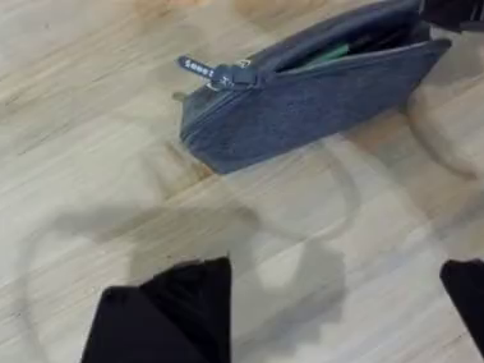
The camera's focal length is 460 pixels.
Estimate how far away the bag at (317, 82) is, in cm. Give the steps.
Real size ≈ 21.8 cm
Edge pixels: (182, 120), (448, 46)
Size in pixels = √((448 − 182)² + (120 − 46)²) = 276 px
Depth = focal length × real size ÷ size in pixels = 460 × 21.8 ÷ 276 = 36.3 cm
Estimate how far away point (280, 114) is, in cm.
35.7
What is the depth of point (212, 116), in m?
0.348
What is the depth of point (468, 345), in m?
0.447
